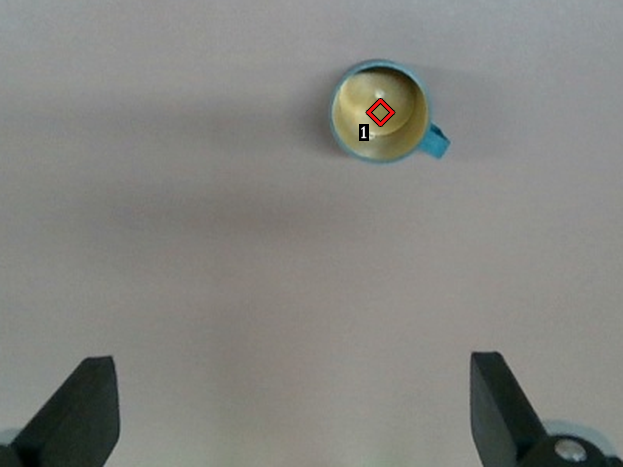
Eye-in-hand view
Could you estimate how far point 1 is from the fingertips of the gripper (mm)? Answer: 421
